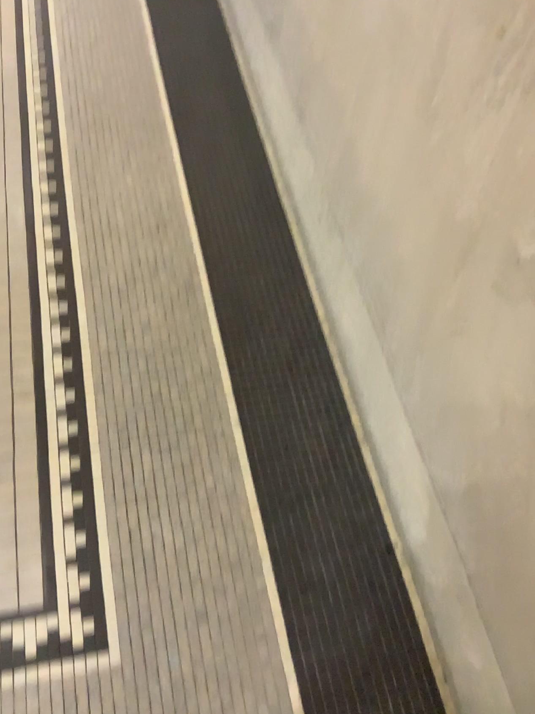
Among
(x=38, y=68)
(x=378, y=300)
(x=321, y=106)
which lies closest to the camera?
(x=378, y=300)

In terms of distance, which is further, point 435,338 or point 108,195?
point 108,195

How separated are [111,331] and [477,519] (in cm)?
92

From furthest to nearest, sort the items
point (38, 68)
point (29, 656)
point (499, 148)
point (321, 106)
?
point (38, 68) > point (321, 106) > point (29, 656) > point (499, 148)

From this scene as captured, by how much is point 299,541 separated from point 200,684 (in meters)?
0.33

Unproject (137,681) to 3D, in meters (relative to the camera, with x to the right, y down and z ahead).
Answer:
(-0.23, 0.57, 1.18)

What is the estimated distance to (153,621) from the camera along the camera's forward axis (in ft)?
4.09

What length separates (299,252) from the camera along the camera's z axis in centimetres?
183

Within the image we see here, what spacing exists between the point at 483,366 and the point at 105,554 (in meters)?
0.78

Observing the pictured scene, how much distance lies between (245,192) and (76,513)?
103cm

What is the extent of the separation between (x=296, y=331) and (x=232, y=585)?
64 cm

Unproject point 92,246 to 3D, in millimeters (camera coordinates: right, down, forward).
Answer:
(-445, -282, 1717)

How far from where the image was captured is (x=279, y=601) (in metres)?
1.30

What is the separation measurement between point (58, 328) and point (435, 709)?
1.12 metres

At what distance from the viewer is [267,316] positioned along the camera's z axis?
5.55ft

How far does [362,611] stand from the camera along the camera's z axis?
132 centimetres

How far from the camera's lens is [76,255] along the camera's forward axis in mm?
1689

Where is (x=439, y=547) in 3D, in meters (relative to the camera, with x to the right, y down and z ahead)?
(0.31, 0.35, 1.22)

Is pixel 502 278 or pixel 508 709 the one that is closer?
pixel 502 278

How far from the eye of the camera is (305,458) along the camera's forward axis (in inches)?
58.5

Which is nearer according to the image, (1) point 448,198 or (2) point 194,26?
(1) point 448,198

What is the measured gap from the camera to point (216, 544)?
4.41ft

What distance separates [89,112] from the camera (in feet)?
6.56
